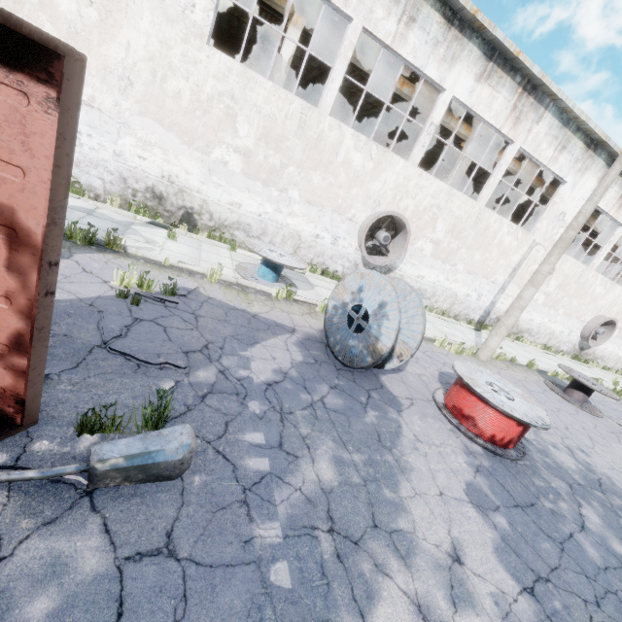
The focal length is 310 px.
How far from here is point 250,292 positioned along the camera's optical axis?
27.3 ft

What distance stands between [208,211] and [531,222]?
37.9 meters

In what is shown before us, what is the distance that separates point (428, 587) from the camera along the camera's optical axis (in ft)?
10.3

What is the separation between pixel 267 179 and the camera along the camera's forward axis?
11.0 meters

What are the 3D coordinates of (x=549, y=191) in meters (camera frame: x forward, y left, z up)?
(18.19, -13.95, 6.96)

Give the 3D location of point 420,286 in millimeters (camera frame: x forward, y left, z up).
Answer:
(15062, -5295, 1200)

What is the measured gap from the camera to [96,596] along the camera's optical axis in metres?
2.14

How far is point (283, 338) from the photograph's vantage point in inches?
264

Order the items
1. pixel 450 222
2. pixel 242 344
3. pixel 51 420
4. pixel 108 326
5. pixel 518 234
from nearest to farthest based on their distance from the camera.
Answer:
pixel 51 420
pixel 108 326
pixel 242 344
pixel 450 222
pixel 518 234

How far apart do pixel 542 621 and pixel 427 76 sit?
14002mm

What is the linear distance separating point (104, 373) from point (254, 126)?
930cm

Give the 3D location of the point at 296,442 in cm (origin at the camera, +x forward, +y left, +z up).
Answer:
(417, 19, -176)

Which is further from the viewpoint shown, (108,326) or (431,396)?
(431,396)

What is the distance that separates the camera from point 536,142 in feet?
43.5

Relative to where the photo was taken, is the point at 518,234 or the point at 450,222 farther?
the point at 518,234

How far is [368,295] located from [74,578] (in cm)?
548

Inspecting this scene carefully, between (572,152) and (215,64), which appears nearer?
(215,64)

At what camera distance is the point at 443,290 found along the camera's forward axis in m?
15.6

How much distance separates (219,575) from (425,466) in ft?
11.2

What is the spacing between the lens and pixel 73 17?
7988 mm

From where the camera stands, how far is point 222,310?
22.0 ft

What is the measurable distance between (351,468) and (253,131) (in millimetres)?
10341

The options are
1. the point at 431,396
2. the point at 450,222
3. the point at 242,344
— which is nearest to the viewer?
the point at 242,344
